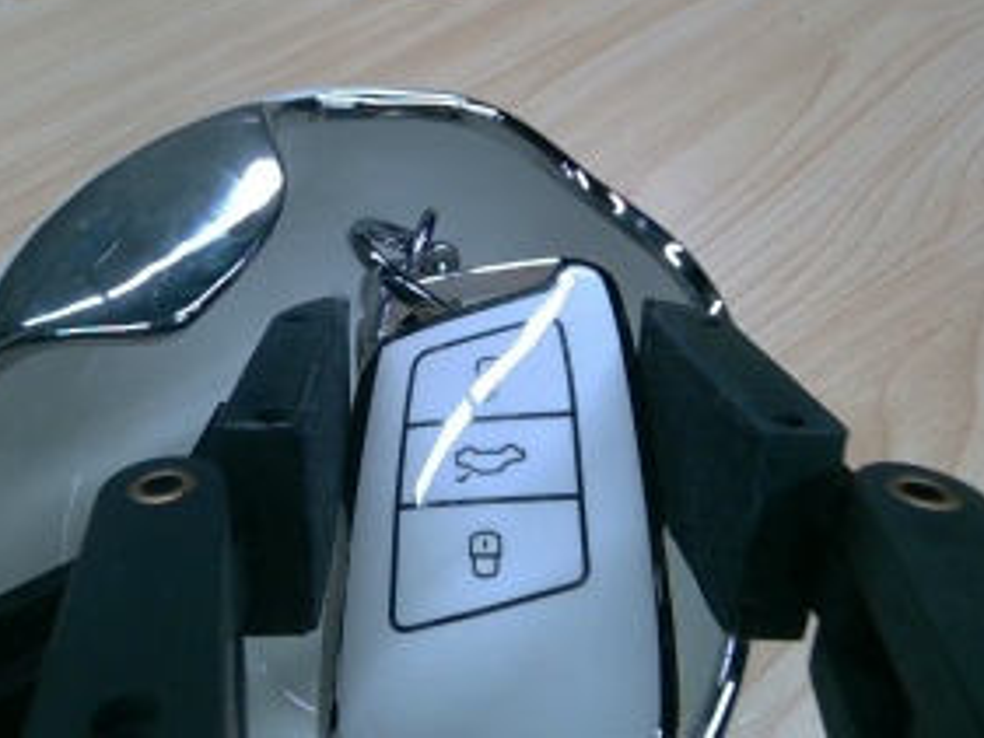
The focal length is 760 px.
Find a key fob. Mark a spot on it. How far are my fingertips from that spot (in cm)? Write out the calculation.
Where the fingertips would meet: pixel (485, 369), depth ≈ 11.4 cm
Key fob: pixel (499, 634), depth ≈ 7.6 cm
Forward = object depth - fingertip depth = 7.6 - 11.4 = -3.8 cm
Right of the fingertips ≈ -0.2 cm
Down from the fingertips ≈ 2.4 cm
Total distance = sqrt(forward^2 + right^2 + down^2) = sqrt((-3.8)^2 + (-0.2)^2 + 2.4^2) = 4.5 cm
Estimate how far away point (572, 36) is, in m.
0.293
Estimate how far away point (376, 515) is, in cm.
8.7
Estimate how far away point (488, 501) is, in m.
0.085
